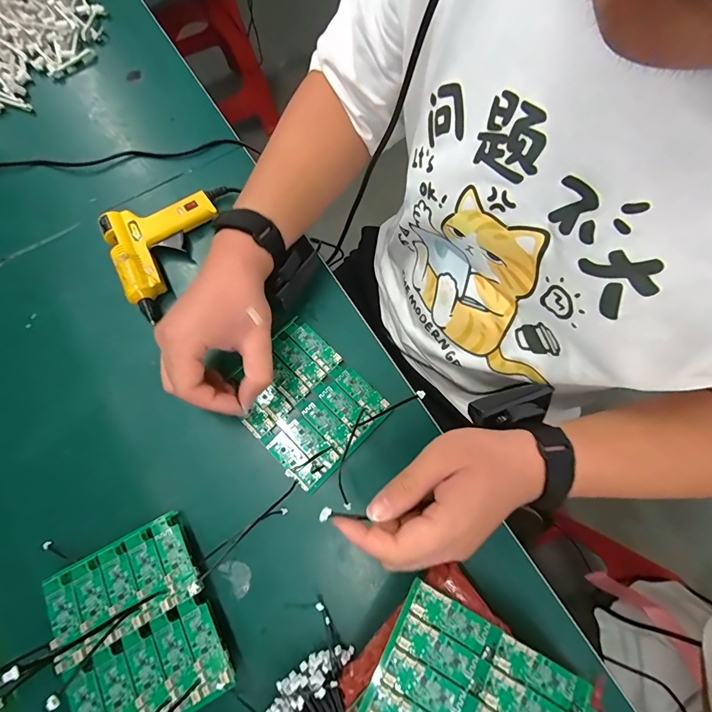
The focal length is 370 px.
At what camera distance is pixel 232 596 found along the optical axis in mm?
337

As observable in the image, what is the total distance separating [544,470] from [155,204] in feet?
1.718

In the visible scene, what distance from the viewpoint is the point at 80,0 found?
21.24 inches

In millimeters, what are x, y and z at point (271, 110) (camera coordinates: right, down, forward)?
(-312, -905, 1349)

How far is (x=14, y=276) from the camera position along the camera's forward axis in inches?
16.83

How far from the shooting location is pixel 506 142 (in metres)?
0.231

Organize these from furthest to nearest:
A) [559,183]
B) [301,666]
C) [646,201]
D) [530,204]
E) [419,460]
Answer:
[301,666]
[419,460]
[530,204]
[559,183]
[646,201]

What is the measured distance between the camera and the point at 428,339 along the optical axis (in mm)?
446

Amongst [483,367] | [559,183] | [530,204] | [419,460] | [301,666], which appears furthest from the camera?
[483,367]

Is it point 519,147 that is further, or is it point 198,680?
point 198,680

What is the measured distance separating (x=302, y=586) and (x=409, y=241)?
0.362m

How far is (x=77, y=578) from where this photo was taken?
1.040 feet

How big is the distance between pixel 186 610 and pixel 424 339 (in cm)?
35.7

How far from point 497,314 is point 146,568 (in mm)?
393

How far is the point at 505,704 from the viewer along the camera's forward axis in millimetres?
266

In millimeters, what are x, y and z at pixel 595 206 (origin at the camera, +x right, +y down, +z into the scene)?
(139, -87, 213)

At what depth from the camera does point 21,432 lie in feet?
1.242

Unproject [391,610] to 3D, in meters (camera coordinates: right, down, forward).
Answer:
(0.032, 0.225, 0.324)

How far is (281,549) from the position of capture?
34.9cm

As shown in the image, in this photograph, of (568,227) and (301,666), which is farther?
(301,666)

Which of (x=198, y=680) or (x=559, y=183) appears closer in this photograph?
(x=559, y=183)

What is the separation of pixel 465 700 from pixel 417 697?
35 mm

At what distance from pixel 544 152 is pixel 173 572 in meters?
0.423
